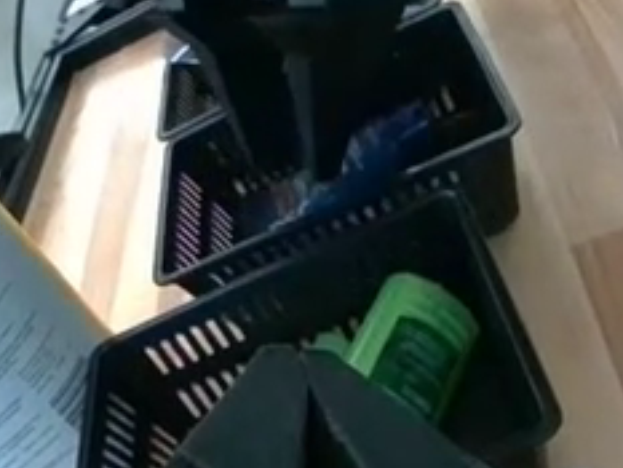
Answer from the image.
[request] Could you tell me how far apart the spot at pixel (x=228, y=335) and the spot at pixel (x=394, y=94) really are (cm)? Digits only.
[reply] 15.5
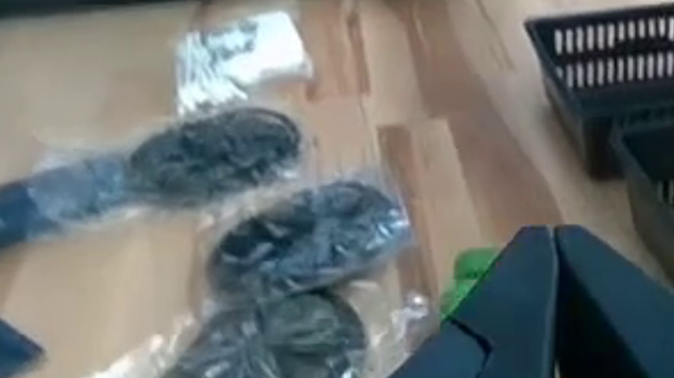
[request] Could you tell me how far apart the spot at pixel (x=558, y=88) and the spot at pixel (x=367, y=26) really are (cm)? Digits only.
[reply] 22.0
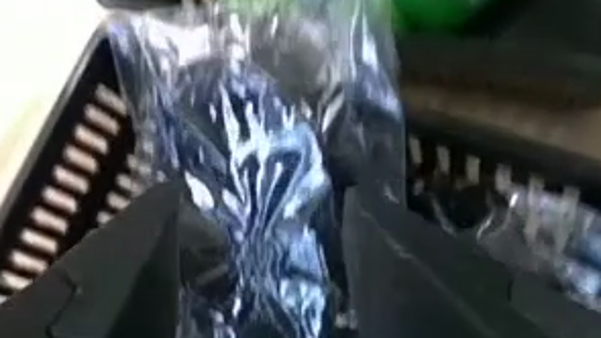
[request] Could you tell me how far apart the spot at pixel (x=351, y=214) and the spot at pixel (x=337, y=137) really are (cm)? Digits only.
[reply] 3.5
